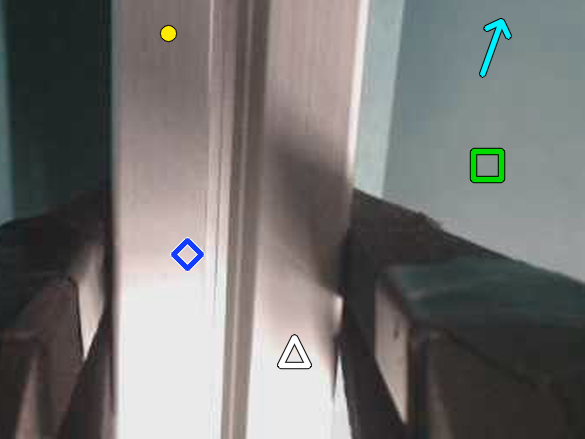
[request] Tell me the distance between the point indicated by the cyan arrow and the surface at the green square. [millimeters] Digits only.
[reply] 27
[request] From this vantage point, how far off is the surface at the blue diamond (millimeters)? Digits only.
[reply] 135
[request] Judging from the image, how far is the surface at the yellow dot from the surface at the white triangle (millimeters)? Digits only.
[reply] 44
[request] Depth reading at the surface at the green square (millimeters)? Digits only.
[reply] 205
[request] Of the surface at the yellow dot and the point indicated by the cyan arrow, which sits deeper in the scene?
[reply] point indicated by the cyan arrow
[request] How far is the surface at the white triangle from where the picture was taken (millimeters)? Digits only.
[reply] 141
